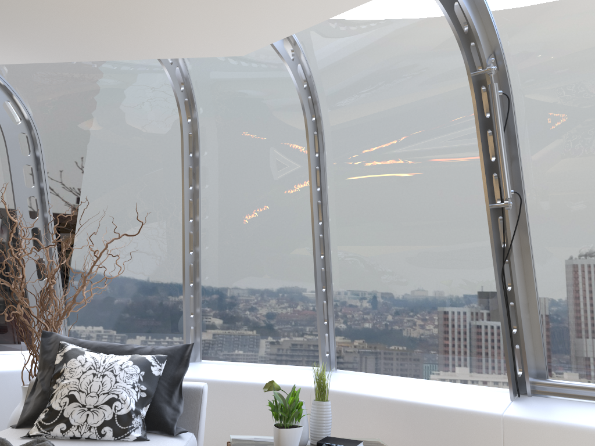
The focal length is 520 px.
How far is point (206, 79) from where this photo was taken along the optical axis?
441 cm

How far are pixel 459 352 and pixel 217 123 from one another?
2.81m

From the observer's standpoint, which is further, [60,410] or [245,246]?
[245,246]

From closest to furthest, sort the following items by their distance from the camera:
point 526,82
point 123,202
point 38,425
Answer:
point 38,425 → point 526,82 → point 123,202

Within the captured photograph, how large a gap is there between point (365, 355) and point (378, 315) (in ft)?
1.34

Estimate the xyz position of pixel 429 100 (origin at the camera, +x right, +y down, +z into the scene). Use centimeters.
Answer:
(99, -92, 386)

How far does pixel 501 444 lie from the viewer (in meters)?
3.20

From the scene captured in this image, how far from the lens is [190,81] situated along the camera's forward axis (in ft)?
14.5

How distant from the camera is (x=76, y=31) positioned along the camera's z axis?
10.9ft

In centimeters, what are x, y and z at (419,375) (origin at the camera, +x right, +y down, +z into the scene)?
(99, 123, 417)

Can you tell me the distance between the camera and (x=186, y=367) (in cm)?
335

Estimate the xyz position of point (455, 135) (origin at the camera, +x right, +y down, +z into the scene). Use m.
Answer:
(1.16, -0.65, 3.78)

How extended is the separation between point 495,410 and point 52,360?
2825mm

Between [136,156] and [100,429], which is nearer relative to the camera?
[100,429]

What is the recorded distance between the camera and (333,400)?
13.3ft

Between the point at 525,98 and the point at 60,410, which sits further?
the point at 525,98

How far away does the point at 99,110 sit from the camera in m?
4.74

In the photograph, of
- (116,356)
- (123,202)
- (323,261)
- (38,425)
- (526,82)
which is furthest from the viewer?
(123,202)

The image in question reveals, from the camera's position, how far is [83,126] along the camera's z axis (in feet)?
15.9

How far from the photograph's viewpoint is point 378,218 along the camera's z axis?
426cm

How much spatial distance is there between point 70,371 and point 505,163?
2925mm

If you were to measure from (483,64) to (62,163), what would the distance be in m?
3.84

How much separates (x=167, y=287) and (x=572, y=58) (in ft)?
12.4
